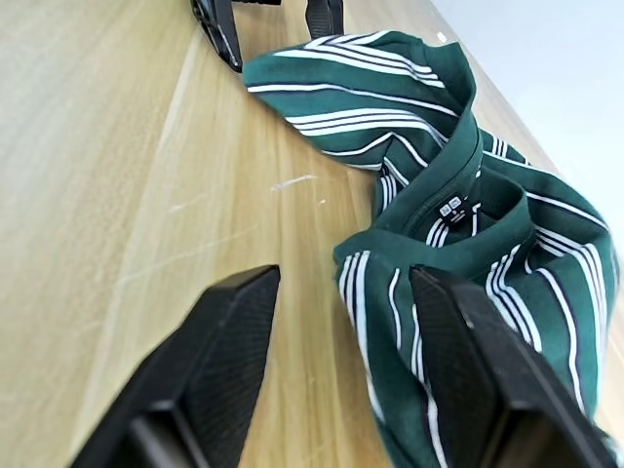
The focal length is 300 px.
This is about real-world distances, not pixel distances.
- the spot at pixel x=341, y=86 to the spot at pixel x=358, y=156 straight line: 43 millimeters
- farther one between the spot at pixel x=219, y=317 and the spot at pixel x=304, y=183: the spot at pixel x=304, y=183
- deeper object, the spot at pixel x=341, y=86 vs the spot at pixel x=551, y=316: the spot at pixel x=341, y=86
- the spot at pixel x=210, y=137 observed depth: 151 millimeters
